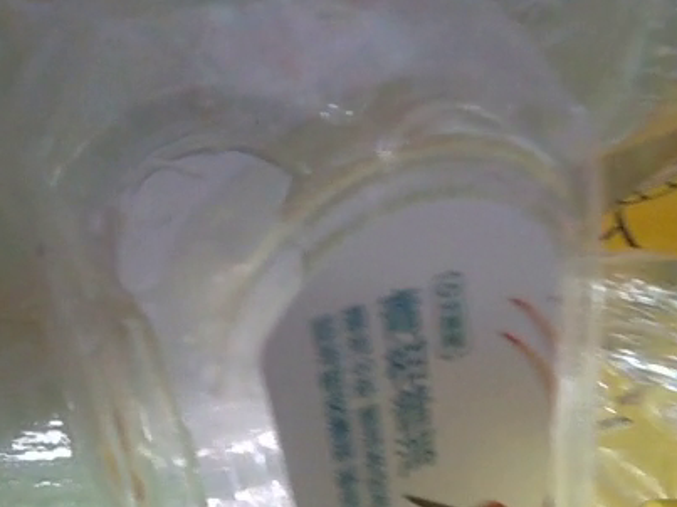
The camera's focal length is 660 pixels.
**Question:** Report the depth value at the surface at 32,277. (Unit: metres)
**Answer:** roughly 0.09 m

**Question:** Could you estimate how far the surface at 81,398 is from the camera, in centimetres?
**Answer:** roughly 10 cm

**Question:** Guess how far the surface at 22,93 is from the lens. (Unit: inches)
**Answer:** roughly 3 in

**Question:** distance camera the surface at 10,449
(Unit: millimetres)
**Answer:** roughly 98 mm

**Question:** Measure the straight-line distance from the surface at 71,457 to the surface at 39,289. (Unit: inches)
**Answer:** roughly 1 in

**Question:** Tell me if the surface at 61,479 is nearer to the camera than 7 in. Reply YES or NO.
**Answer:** YES

